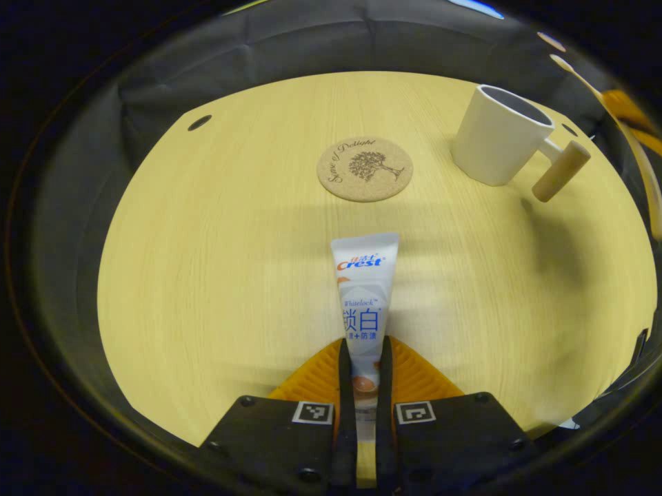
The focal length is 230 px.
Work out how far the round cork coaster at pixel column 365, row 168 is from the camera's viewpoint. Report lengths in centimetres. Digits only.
21.7

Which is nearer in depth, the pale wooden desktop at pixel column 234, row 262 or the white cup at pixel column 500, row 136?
white cup

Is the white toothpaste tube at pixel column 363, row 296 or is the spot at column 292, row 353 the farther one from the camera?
spot at column 292, row 353

